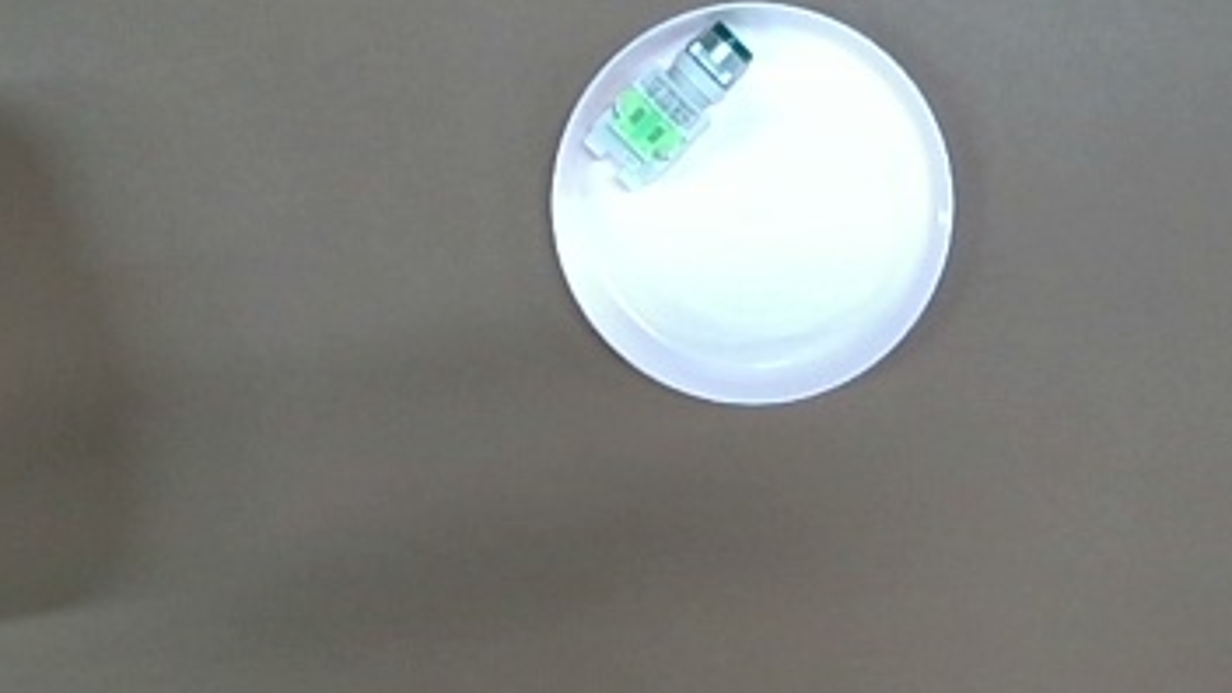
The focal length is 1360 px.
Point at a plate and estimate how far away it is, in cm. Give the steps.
Position in the image: (754, 278)
Edge pixels: (551, 204), (953, 204)
Apparent span = 953 - 551 = 402 px
Actual span: about 18.7 cm
Depth = focal length * actual span / apparent span = 1360 * 18.7 / 402 = 63.3 cm
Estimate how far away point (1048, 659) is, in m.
0.67
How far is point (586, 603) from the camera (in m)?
0.67
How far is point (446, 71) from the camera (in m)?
0.63
